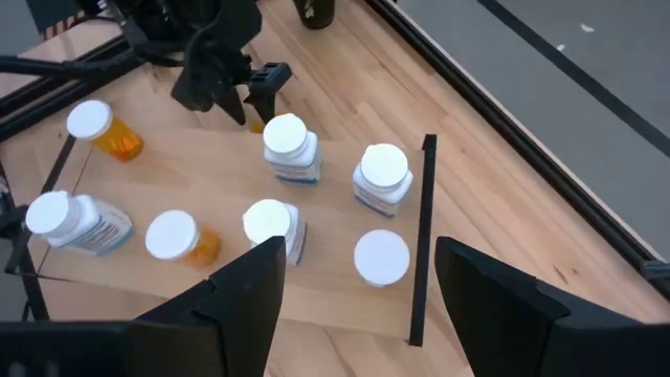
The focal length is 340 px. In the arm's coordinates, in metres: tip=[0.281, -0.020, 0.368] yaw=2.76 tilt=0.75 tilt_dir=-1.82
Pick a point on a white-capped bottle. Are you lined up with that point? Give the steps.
White-capped bottle: at (80, 224)
Going straight down, the gripper lands at: (372, 300)
Offset right in the image ~ -0.265 m
Offset up in the image ~ 0.063 m
Image right, in the arm's axes = (cos(yaw), sin(yaw)) = (cos(2.76), sin(2.76)) = (-0.928, 0.372)
Image up, in the arm's axes = (-sin(yaw), cos(yaw)) = (-0.372, -0.928)
Move = offset right * image right + offset up * image up = -0.265 * (-0.928, 0.372) + 0.063 * (-0.372, -0.928) = (0.222, -0.157) m
Target = tip + move = (0.281, -0.020) + (0.222, -0.157) = (0.503, -0.177) m
Distance to move = sqrt(0.222**2 + (-0.157)**2) = 0.272 m
Lined up (within 0.02 m)? 0.272 >= 0.02, so no
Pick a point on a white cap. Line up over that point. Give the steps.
White cap: at (382, 250)
Going straight down, the gripper lands at: (372, 300)
Offset right in the image ~ 0.010 m
Offset up in the image ~ 0.035 m
Image right, in the arm's axes = (cos(yaw), sin(yaw)) = (cos(2.76), sin(2.76)) = (-0.928, 0.372)
Image up, in the arm's axes = (-sin(yaw), cos(yaw)) = (-0.372, -0.928)
Move = offset right * image right + offset up * image up = 0.010 * (-0.928, 0.372) + 0.035 * (-0.372, -0.928) = (-0.022, -0.029) m
Target = tip + move = (0.281, -0.020) + (-0.022, -0.029) = (0.259, -0.049) m
Distance to move = sqrt((-0.022)**2 + (-0.029)**2) = 0.036 m
Lined up before moving (within 0.02 m)? 0.036 >= 0.02, so no
